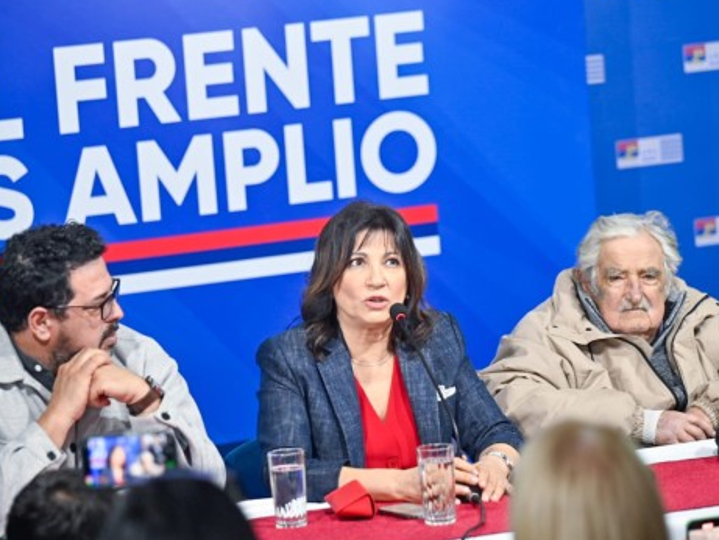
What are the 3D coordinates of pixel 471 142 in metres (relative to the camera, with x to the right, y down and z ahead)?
(0.38, -0.43, 8.35)

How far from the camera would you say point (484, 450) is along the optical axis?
6.40 m

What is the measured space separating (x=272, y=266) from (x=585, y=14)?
2.51 meters

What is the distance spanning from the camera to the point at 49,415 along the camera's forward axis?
226 inches

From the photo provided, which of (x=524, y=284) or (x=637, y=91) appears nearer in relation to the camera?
(x=524, y=284)

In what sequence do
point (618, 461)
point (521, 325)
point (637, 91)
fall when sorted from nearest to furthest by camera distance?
point (618, 461) → point (521, 325) → point (637, 91)

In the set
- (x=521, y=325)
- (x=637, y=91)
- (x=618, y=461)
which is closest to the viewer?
(x=618, y=461)

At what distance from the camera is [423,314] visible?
22.2 ft

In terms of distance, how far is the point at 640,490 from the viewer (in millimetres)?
2845

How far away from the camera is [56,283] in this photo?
6198 mm

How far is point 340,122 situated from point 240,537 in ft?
18.4

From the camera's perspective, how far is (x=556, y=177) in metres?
8.46

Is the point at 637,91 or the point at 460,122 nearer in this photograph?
the point at 460,122

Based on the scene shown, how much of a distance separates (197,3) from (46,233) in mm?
1880

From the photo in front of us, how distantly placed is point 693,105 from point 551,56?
2.01 m

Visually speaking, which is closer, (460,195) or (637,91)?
(460,195)

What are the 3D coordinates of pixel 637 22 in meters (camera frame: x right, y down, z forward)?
(1.14, -1.01, 10.17)

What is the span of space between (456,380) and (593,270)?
108 centimetres

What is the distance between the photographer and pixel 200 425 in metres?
6.29

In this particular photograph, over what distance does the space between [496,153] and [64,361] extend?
253cm

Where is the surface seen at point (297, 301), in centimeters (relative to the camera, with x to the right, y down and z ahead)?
(-21, 11, 832)

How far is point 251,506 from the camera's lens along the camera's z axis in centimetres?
559

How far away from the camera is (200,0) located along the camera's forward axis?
8046 millimetres
